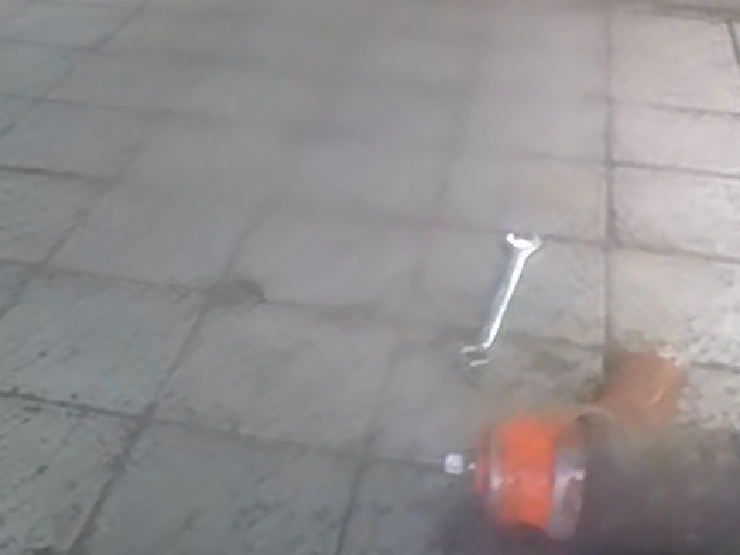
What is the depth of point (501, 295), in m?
0.831
